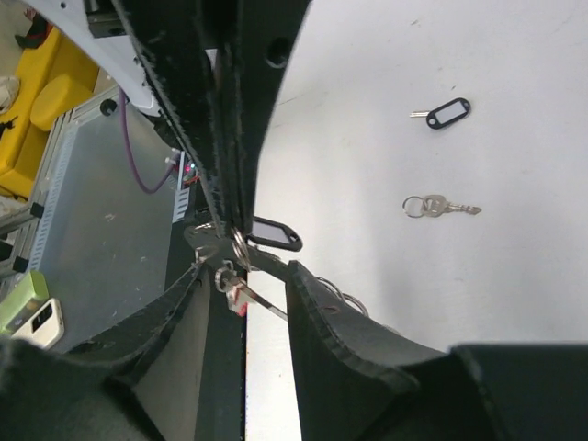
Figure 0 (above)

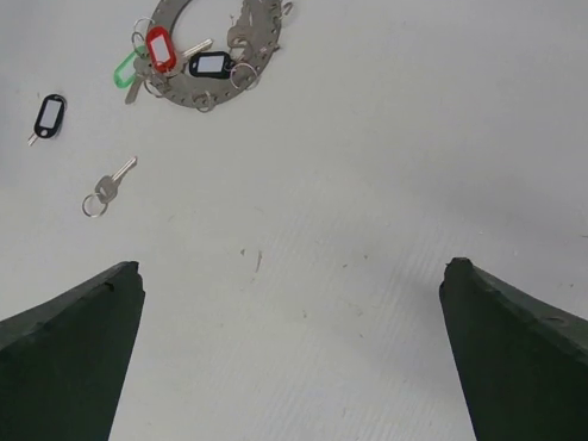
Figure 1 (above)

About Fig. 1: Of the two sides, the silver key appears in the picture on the left.
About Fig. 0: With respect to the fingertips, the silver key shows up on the right side of the frame.
